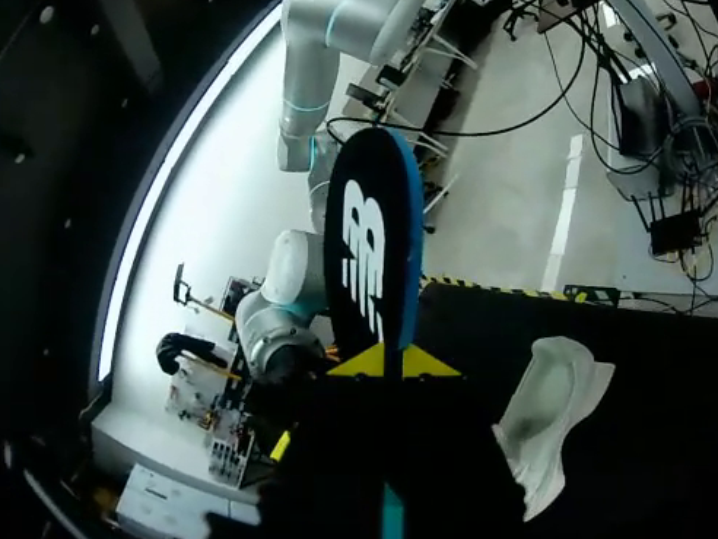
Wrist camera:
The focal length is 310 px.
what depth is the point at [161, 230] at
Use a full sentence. The estimated depth of the point at [161, 230] from the camera is 9.6 ft.
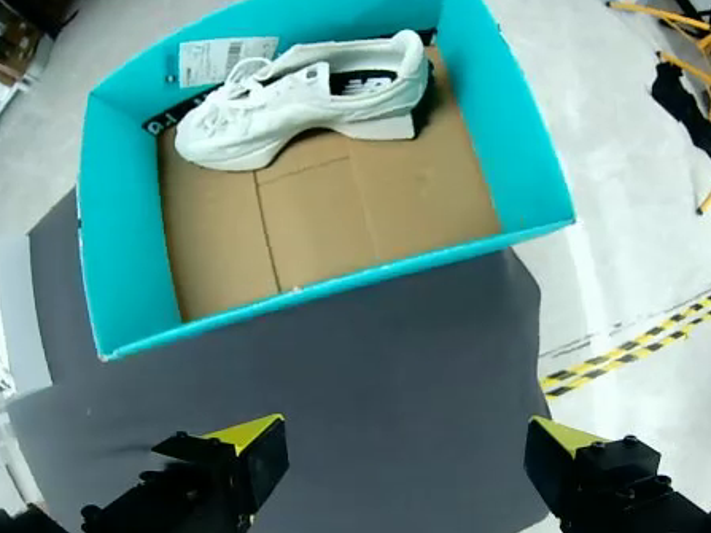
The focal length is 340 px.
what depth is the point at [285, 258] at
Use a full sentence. The estimated depth of the point at [285, 258] from the camera is 1.2 ft.
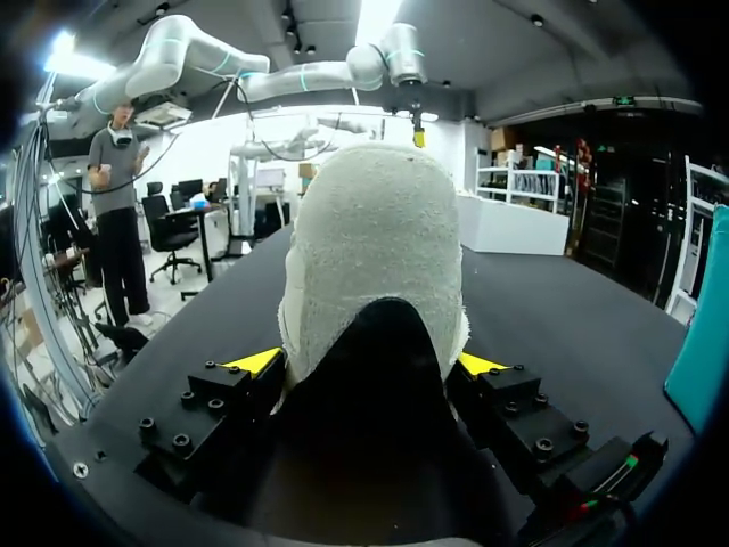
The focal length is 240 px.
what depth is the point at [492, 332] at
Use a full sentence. The estimated depth of the point at [492, 332] from the camera is 0.6 ft.
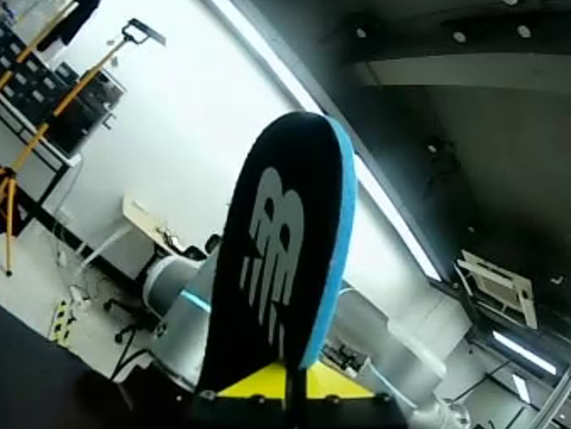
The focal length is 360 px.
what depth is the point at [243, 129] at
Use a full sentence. The estimated depth of the point at [243, 129] from the camera is 11.3 ft.
